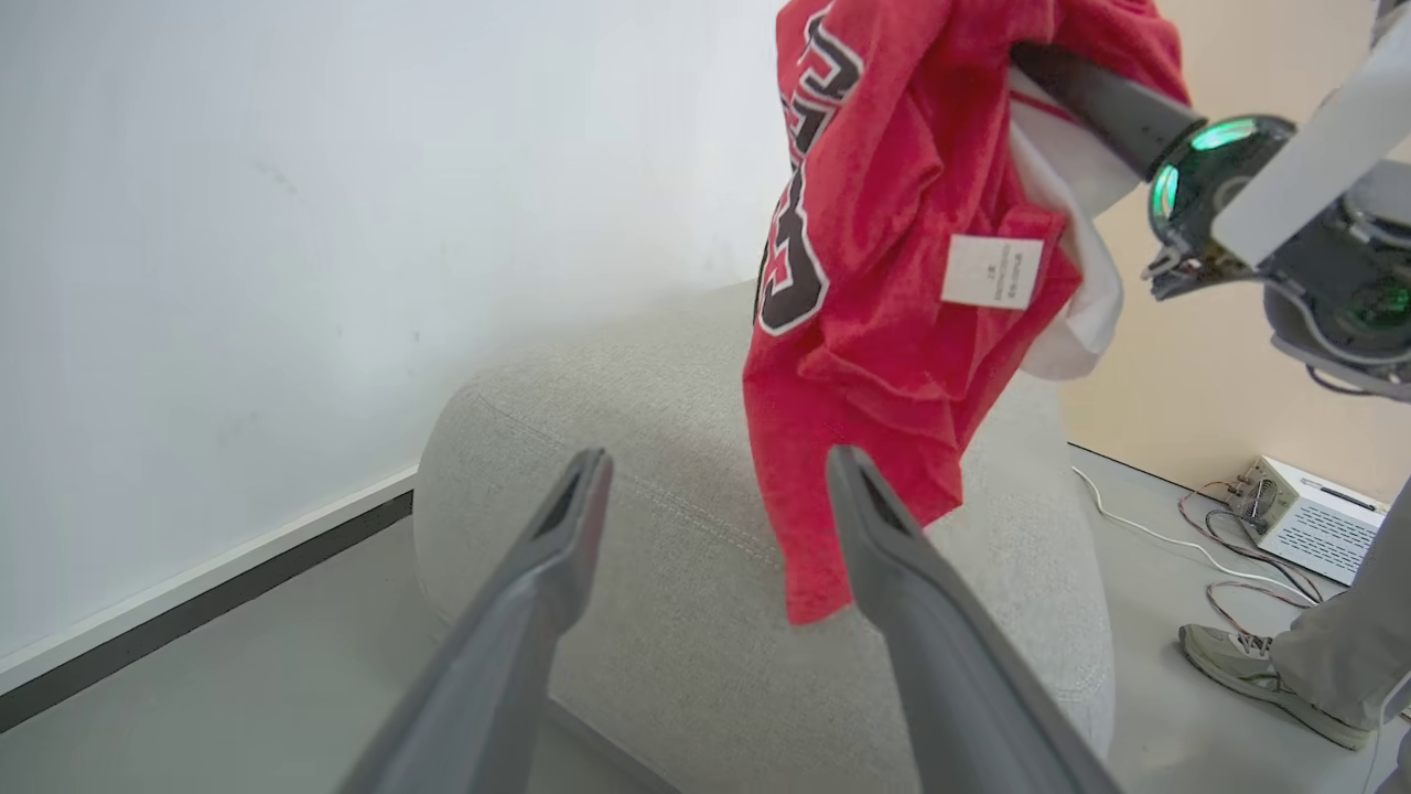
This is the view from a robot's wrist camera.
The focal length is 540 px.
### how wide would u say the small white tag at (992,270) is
3.3 cm

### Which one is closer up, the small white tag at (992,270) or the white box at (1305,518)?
the small white tag

